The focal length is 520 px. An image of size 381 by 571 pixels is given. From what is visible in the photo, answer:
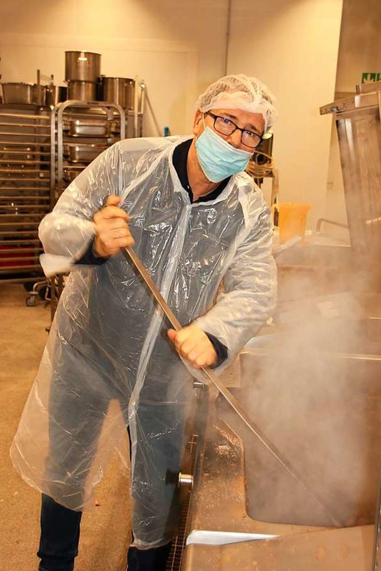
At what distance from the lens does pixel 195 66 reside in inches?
192

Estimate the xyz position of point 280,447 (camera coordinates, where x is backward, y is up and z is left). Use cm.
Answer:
(-132, -41, -23)

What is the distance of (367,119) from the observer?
1.60m

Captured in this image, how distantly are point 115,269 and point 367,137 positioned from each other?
0.97m

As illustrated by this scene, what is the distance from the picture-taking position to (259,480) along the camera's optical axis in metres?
1.16

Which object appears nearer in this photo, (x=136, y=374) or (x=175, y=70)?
(x=136, y=374)

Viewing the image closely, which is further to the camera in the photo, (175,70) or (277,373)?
(175,70)

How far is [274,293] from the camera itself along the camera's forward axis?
1.27 m

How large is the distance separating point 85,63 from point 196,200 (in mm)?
3571

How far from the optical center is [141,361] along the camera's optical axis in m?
1.26

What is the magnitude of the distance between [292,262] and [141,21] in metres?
3.49

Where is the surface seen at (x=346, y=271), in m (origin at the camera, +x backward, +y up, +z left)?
(-2.06, 0.05, -0.62)

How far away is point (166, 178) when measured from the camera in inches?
47.5

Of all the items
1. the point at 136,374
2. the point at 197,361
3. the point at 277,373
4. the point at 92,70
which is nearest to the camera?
the point at 197,361

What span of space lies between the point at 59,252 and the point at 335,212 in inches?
123

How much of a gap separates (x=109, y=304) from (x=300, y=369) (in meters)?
0.62

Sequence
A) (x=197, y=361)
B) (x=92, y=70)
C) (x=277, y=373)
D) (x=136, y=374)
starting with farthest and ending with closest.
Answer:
1. (x=92, y=70)
2. (x=277, y=373)
3. (x=136, y=374)
4. (x=197, y=361)

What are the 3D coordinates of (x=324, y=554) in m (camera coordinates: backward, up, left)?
(-0.68, -0.35, -0.17)

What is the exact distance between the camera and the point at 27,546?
1.78 meters

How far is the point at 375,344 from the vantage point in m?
1.69

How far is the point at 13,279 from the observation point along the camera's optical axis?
4.41 meters

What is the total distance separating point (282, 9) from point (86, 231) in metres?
4.40

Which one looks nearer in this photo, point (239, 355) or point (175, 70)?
point (239, 355)
